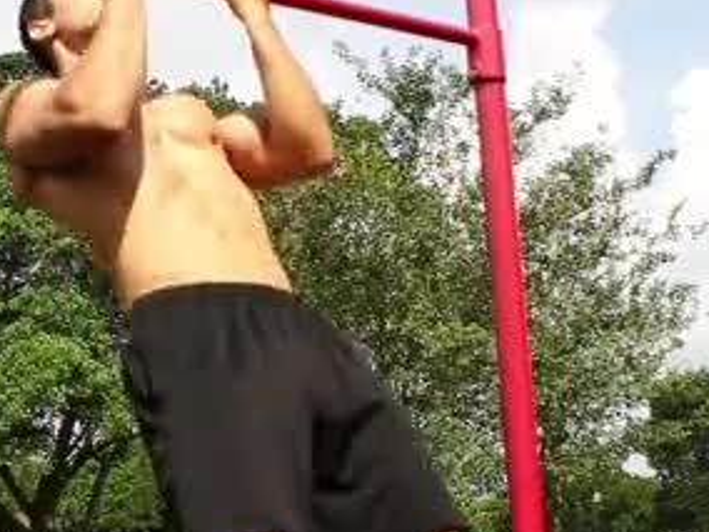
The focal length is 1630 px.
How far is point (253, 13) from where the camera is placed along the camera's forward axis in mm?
3040

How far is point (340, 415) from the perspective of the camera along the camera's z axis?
8.35 ft

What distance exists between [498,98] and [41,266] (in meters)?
20.8

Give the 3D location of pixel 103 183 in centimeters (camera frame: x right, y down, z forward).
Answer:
(-42, -14, 268)

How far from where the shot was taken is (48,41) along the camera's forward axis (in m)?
2.85

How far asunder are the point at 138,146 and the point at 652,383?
44.2 feet

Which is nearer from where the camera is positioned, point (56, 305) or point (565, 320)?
point (565, 320)

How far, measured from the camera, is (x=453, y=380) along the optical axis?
13.4m

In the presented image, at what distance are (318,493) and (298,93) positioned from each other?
0.76 meters

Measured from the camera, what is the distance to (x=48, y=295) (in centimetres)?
2298

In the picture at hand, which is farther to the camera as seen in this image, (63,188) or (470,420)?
(470,420)

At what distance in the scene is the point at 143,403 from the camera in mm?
2529

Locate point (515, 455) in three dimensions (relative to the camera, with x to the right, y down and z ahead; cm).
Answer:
(33, 39, 343)

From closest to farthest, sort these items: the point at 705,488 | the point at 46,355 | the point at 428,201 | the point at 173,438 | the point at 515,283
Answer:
the point at 173,438
the point at 515,283
the point at 428,201
the point at 46,355
the point at 705,488

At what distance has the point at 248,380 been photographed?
2.45 meters

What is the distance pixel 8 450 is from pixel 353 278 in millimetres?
10930

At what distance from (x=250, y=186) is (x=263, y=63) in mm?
227

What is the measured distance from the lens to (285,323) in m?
2.60

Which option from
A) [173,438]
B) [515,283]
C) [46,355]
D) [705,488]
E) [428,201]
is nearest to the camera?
[173,438]

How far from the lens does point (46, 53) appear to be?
9.33 ft

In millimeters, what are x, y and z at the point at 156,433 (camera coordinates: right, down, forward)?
(-305, 258, 2490)

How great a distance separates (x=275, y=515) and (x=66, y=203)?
0.70 meters

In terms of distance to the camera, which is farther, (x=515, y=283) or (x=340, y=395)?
(x=515, y=283)
